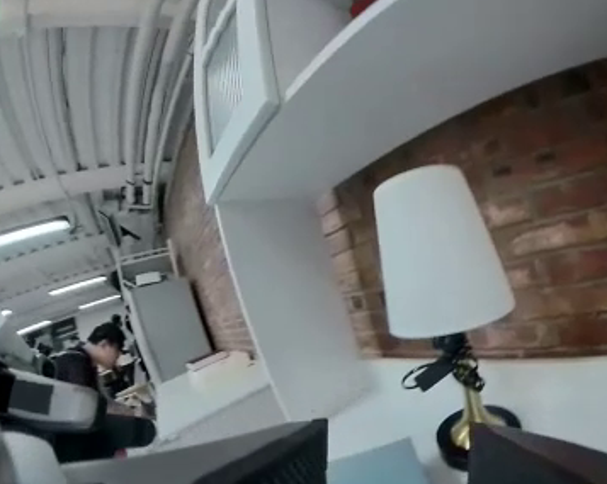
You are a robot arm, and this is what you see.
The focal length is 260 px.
> What's the distance from my viewpoint to pixel column 567, row 343? Reply in plain English.
Close to 255mm.
> Does pixel column 201, row 279 fall at a range of less than 3000mm from the camera? (Y/N)
Y
> In this picture, how far from the camera is pixel column 218, row 396? Reply in plain English.
It's about 1020mm away.
> What is the depth value of pixel column 521, row 111? Reply in plain English.
That's 316mm.
> From this vantage point, how far off is pixel column 203, row 204? Reply in plain English.
Close to 1881mm.
> Camera distance of pixel column 366, row 437? Reply in plain English.
About 374mm from the camera.
> how far away is pixel column 255, row 73 from the camera in this shot
Reply in plain English.
I'd say 326mm.
> What's the as-the-crow-flies distance from pixel column 218, row 396 to pixel column 366, row 437? Reply in plain English.
About 861mm apart.
